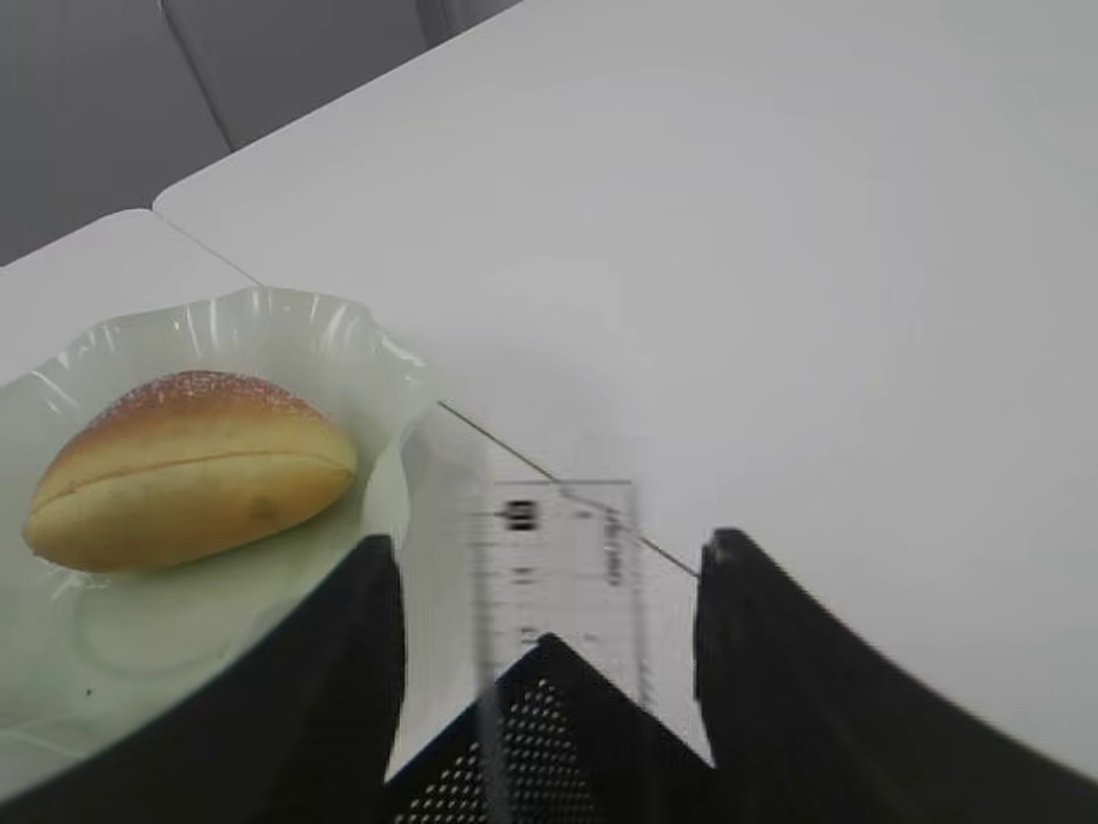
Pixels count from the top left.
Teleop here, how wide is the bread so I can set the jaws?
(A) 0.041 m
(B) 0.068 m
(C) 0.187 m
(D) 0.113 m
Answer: (B) 0.068 m
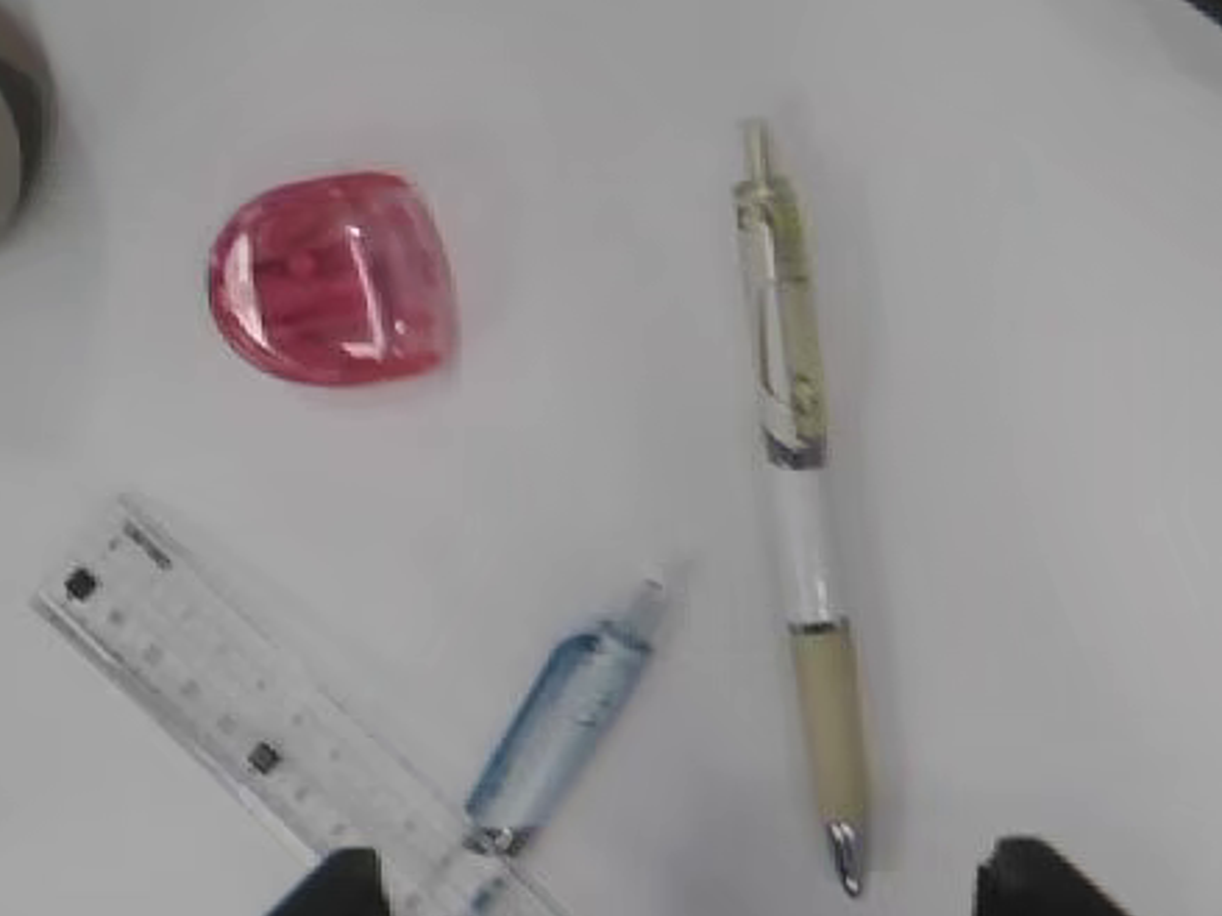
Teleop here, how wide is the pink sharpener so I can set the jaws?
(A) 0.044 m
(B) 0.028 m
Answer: (A) 0.044 m
